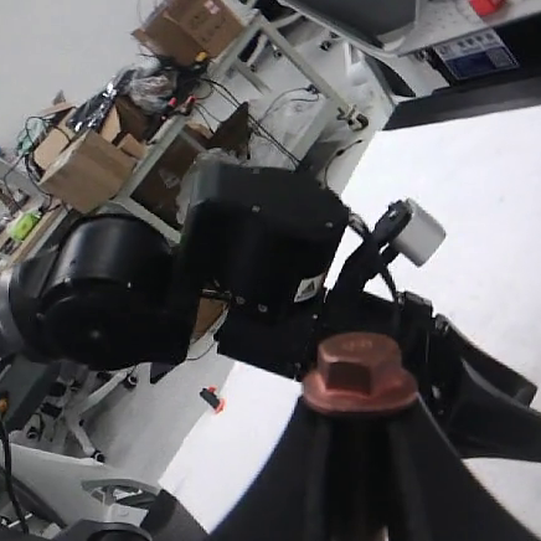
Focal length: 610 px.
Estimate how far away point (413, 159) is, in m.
0.855
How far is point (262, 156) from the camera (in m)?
2.929
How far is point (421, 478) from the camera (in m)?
0.083
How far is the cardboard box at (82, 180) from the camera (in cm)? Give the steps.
True span ~ 28.1 cm
Endpoints: (66, 201), (111, 145)
Apparent span = sqrt((111 - 66)**2 + (201 - 145)**2) = 72 px
Distance from the camera = focal length * true span / apparent span = 610 * 28.1 / 72 = 238.1 cm
